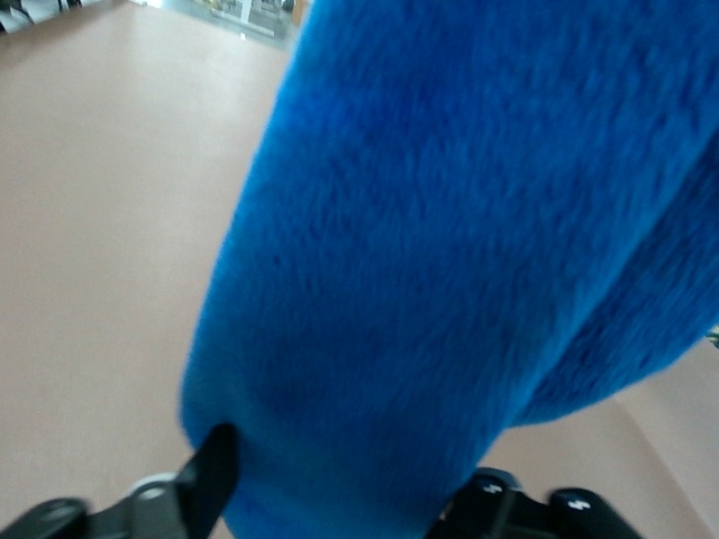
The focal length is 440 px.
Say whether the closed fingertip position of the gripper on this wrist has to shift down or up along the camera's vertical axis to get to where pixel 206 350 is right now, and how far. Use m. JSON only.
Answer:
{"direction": "up", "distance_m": 0.040}

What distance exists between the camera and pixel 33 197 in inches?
16.80

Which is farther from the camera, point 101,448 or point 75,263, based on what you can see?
point 75,263

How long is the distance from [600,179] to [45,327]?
376 millimetres

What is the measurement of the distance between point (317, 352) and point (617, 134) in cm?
8.3

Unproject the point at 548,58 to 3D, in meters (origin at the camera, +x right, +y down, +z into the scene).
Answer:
(0.034, -0.040, 0.080)

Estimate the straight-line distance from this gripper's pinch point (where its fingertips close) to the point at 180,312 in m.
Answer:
0.264

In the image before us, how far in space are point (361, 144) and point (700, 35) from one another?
61 mm

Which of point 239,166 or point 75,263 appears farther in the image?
point 239,166

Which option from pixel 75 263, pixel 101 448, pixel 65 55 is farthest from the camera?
pixel 65 55

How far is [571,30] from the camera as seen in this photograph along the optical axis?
7.7cm

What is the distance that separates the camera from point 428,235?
0.095 metres

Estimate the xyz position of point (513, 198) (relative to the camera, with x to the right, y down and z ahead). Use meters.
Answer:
(0.031, -0.016, 0.088)

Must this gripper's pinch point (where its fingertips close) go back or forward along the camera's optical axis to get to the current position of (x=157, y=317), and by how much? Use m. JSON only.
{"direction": "forward", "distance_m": 0.204}

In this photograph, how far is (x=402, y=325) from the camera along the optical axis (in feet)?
0.346

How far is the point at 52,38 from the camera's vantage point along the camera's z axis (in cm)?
75.0

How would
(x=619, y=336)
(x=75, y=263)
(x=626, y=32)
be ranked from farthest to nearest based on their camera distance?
(x=75, y=263) > (x=619, y=336) > (x=626, y=32)

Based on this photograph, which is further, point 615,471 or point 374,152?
point 615,471

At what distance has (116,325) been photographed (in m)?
0.346

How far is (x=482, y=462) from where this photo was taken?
0.372 meters

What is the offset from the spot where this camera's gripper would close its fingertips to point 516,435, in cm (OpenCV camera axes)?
(15.6, 9.0, 24.7)

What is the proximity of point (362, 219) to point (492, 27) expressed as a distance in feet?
0.148

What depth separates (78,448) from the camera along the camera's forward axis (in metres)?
0.269

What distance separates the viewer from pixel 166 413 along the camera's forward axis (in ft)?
1.008

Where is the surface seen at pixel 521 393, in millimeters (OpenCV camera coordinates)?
(38, 28, 103)

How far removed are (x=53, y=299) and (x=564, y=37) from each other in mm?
394

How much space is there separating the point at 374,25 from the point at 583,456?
18.09 inches
